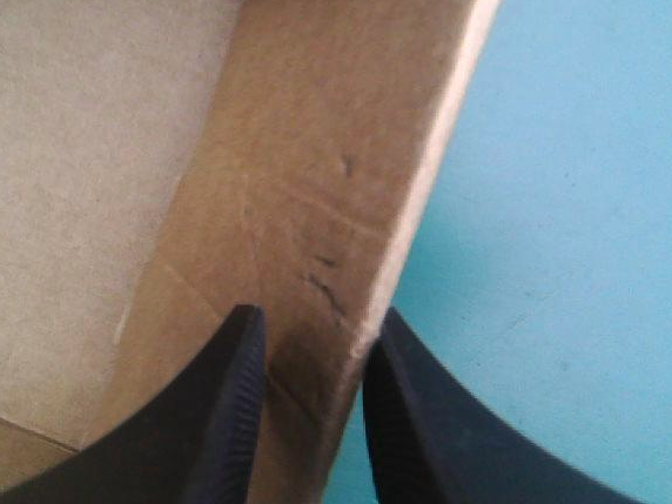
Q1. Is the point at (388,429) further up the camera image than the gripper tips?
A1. No.

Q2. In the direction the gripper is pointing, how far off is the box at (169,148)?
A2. 0.096 m.

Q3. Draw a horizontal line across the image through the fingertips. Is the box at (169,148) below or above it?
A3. Above.

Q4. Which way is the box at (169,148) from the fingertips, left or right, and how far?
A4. 0.051 m to the left.

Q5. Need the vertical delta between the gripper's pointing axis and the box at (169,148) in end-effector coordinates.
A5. 0.016 m up.

